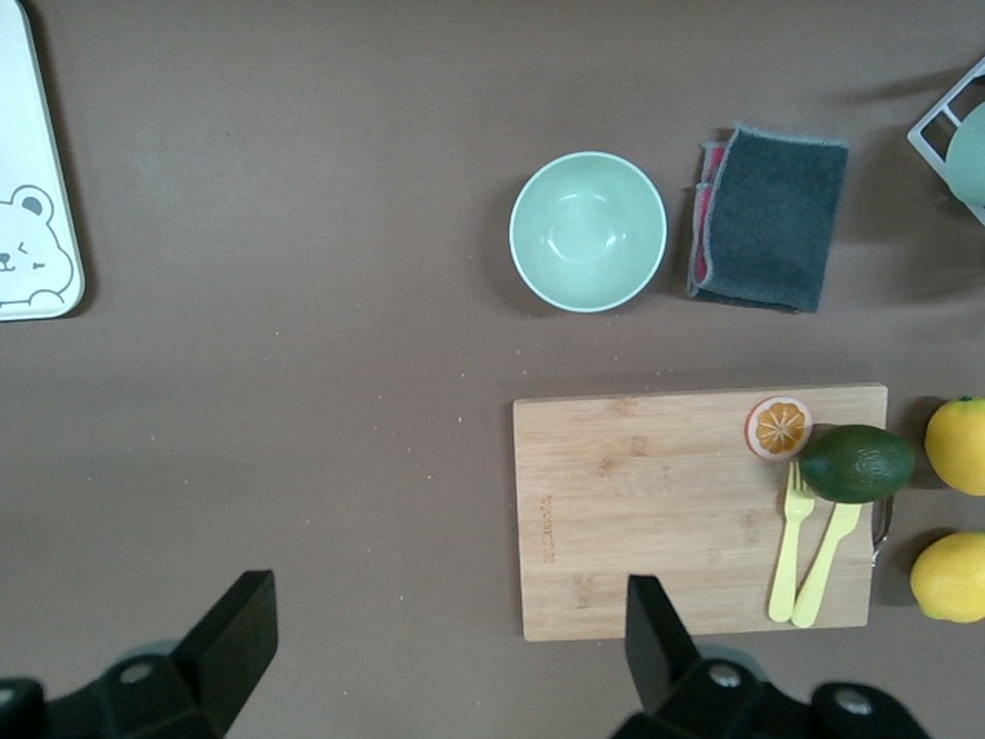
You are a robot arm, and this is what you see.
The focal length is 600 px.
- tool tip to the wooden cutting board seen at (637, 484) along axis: 14.3 inches
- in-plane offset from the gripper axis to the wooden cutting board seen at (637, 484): right: 5.6 inches, down: 3.3 inches
